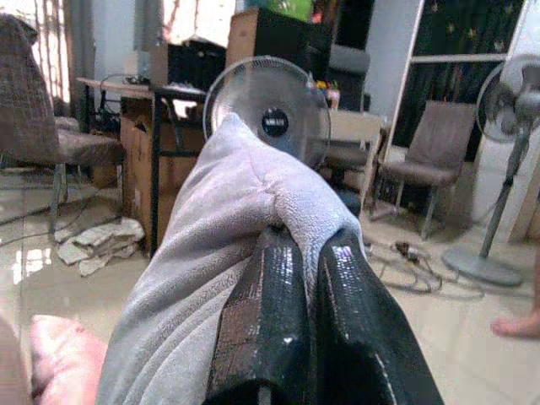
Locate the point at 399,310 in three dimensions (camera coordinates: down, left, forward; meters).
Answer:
(0.021, -0.024, 0.065)

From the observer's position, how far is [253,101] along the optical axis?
3.497ft

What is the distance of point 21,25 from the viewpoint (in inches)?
41.08

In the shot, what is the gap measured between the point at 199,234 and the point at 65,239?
1.447 m

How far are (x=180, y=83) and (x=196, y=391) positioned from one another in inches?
52.76

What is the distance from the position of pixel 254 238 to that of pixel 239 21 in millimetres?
1344

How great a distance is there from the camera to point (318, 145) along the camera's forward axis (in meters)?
1.124

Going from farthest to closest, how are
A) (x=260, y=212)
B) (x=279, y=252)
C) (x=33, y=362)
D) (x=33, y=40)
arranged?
(x=33, y=40) > (x=33, y=362) > (x=260, y=212) > (x=279, y=252)

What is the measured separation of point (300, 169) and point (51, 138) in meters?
1.372

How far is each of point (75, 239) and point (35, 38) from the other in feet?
2.248

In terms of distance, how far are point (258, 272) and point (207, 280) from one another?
44mm

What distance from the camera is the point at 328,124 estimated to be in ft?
3.745

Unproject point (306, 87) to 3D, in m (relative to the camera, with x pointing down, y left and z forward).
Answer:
(-0.376, -0.110, 1.133)

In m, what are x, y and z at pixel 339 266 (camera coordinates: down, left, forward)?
(0.013, -0.013, 0.069)

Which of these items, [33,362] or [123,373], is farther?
[33,362]

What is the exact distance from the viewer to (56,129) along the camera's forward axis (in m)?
1.221

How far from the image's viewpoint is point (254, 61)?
1.067 meters

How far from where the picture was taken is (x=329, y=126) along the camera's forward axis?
1.142 m

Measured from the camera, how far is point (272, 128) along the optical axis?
3.465 ft

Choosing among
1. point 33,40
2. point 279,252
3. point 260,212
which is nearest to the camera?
point 279,252

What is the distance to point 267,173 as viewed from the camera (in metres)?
0.117

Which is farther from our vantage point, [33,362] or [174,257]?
[33,362]
